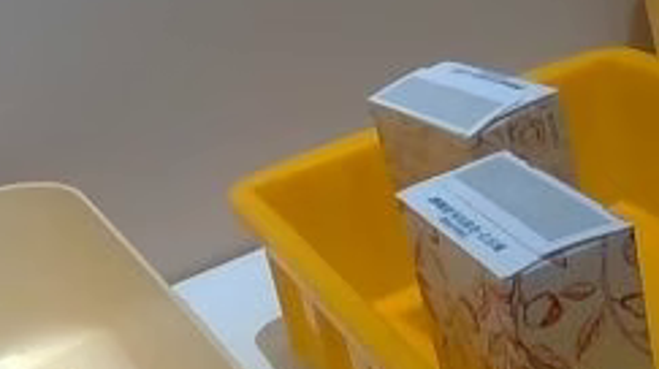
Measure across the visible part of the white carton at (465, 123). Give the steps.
Real size ≈ 6.4 cm
Endpoints: (379, 128), (563, 119)
Size in pixels = √((563 − 379)² + (128 − 119)²) = 184 px
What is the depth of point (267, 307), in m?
0.474
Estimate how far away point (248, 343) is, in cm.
45.5
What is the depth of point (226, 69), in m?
0.493
